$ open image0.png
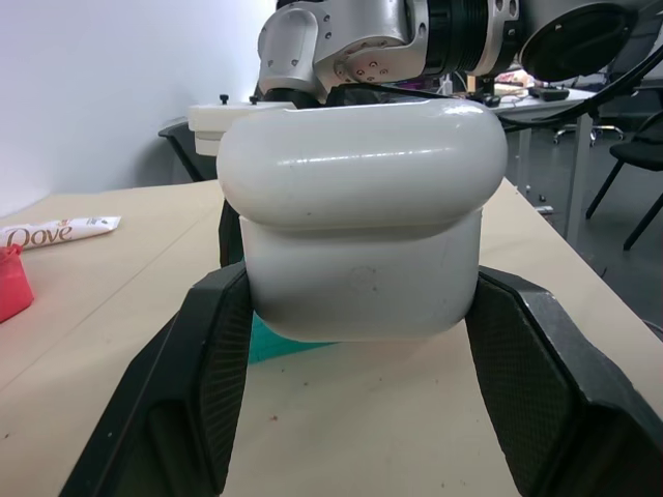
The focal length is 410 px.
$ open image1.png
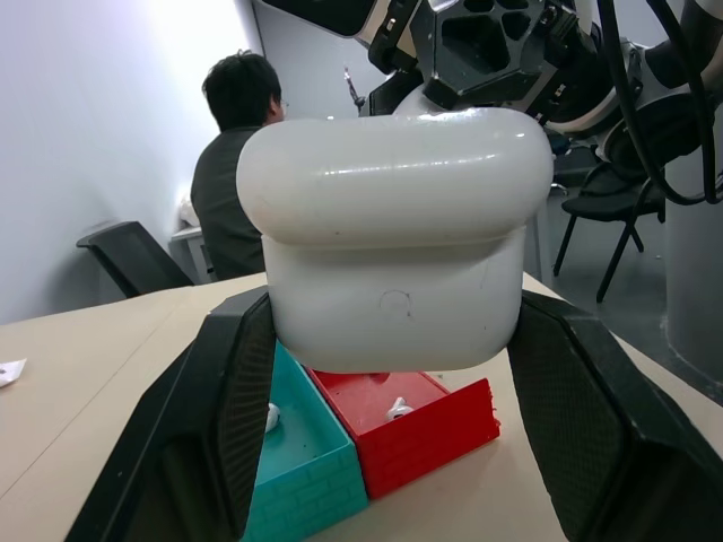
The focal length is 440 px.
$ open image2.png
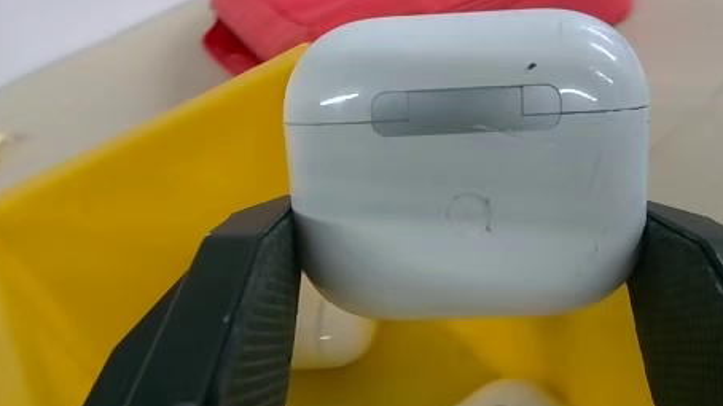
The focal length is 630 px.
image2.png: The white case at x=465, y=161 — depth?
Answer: approx. 8.6 centimeters
